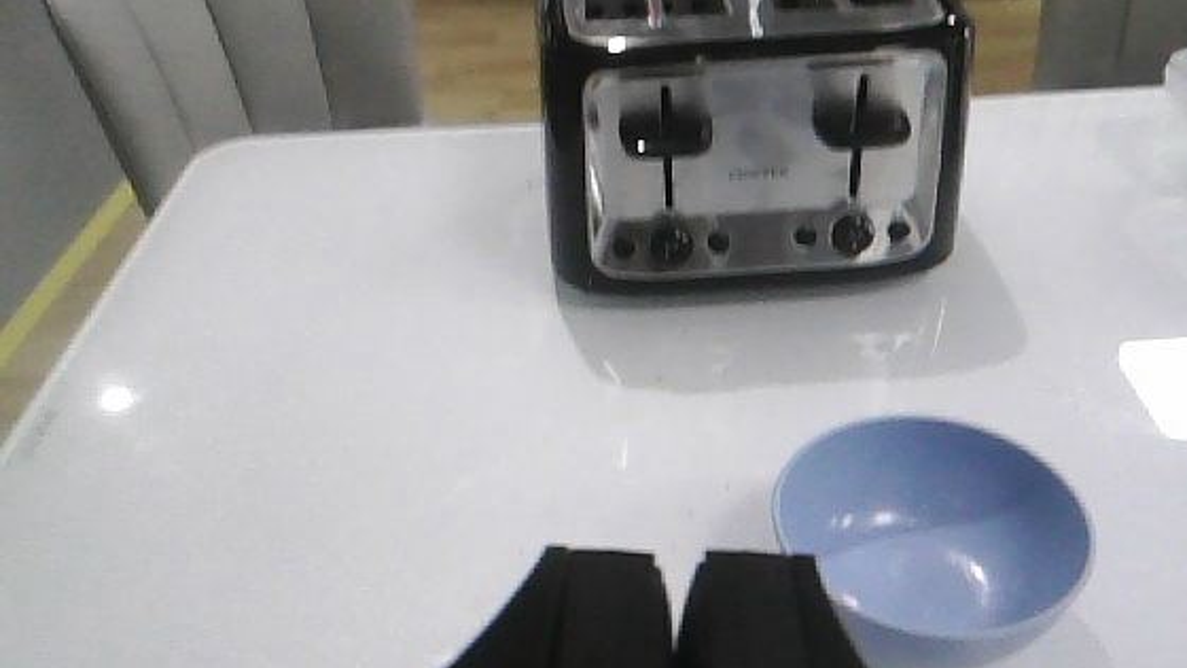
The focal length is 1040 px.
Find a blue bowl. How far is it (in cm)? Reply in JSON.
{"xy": [944, 533], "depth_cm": 50.1}
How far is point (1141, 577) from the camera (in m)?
0.488
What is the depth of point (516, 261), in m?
0.728
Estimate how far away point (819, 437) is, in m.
0.487
